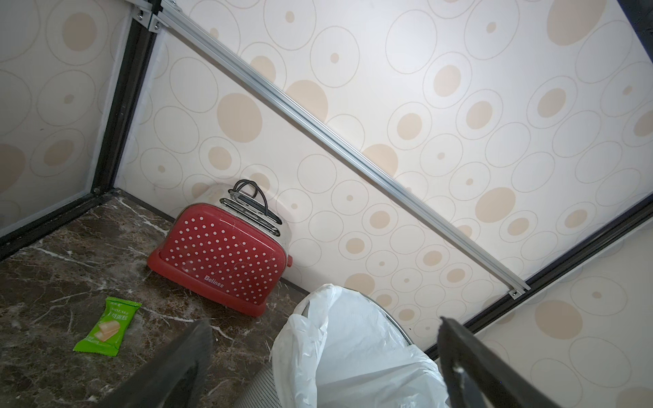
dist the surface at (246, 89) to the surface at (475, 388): 57.5 centimetres
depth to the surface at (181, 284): 49.2 centimetres
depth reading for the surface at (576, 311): 64.1 centimetres
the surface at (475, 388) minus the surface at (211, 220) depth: -38.8 centimetres
